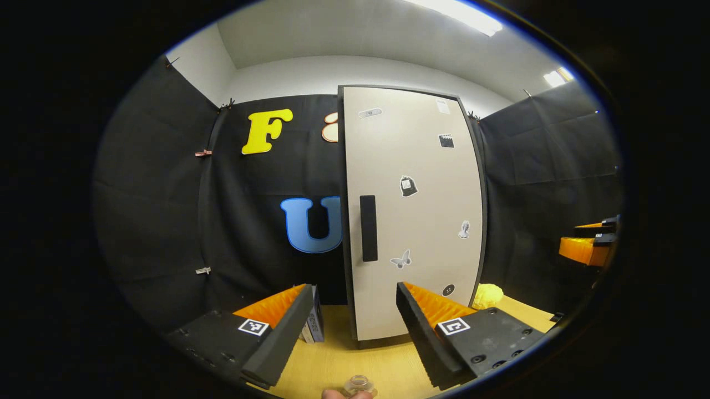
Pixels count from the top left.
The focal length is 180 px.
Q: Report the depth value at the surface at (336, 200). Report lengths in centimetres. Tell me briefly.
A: The camera is separated from the surface at (336, 200) by 84.8 cm.
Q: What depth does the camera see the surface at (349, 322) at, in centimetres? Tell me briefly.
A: From where the picture was taken, the surface at (349, 322) is about 62.8 cm away.
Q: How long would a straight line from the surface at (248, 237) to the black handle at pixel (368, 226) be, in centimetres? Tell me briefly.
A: The distance from the surface at (248, 237) to the black handle at pixel (368, 226) is 70.4 cm.
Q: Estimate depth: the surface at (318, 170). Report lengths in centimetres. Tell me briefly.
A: Seen from the camera, the surface at (318, 170) lies at a depth of 86.4 cm.
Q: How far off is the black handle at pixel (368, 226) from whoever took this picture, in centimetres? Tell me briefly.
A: The z-distance from the camera to the black handle at pixel (368, 226) is 36.6 cm.
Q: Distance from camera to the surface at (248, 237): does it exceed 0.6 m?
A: Yep
